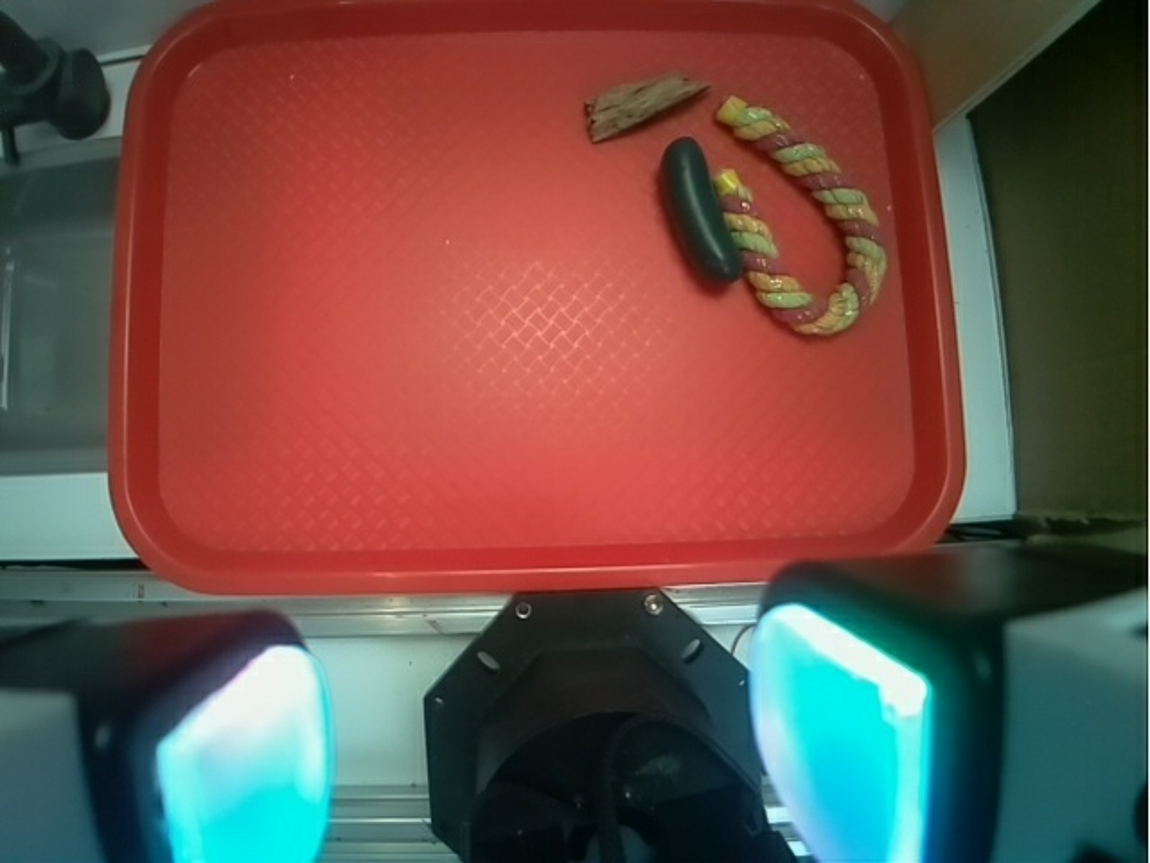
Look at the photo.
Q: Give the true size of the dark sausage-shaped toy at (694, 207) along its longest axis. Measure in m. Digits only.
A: 0.072
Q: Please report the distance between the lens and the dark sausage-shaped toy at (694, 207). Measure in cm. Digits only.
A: 27.8
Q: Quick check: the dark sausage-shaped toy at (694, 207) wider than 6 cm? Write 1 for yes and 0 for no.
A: 0
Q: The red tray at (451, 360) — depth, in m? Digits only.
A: 0.290
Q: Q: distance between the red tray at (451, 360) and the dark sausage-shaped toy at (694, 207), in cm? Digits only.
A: 13.7
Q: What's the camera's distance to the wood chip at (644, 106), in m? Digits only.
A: 0.288
